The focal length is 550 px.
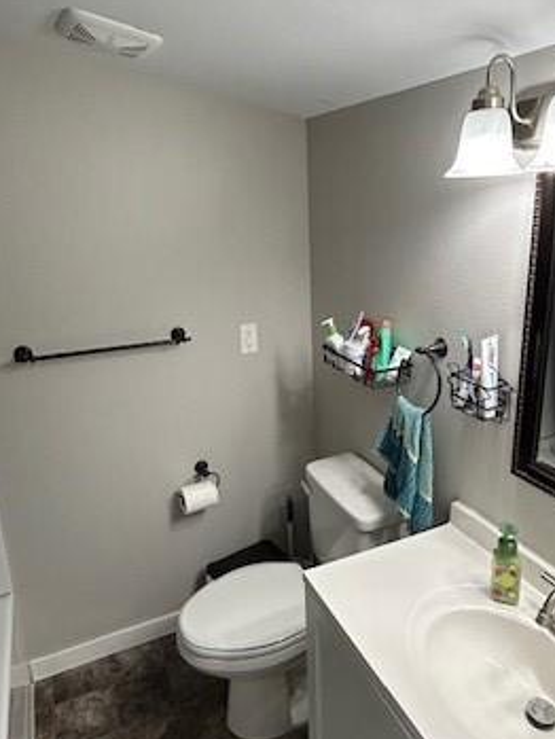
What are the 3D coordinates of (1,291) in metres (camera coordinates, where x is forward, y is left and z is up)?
(1.68, 0.83, 0.24)

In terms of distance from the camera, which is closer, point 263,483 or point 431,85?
point 431,85

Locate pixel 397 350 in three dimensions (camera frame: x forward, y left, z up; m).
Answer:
(1.62, -0.36, 0.06)

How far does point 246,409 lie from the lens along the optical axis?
2154mm

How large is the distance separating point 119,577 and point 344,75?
1.88 metres

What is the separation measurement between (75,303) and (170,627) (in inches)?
54.1

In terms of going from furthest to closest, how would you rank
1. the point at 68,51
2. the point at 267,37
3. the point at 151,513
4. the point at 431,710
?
the point at 151,513 > the point at 68,51 > the point at 267,37 > the point at 431,710

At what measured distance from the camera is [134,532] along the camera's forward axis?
2.09 m

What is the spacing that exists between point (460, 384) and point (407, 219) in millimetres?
505

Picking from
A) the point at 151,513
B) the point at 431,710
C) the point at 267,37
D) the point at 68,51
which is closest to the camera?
the point at 431,710

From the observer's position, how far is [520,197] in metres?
1.17

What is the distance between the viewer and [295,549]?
7.85 ft

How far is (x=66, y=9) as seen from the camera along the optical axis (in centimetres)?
124

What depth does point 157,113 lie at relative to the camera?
1.73 meters

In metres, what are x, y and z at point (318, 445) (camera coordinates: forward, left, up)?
(2.28, -0.18, -0.32)

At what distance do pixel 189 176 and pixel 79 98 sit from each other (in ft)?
1.27

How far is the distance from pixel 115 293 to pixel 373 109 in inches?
39.1

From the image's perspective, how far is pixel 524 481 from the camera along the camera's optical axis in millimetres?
1278

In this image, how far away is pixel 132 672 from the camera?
6.91ft

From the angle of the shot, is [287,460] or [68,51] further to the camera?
[287,460]

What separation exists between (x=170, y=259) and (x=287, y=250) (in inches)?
17.3

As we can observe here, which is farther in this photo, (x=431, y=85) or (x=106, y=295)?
(x=106, y=295)

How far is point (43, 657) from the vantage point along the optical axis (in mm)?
2094
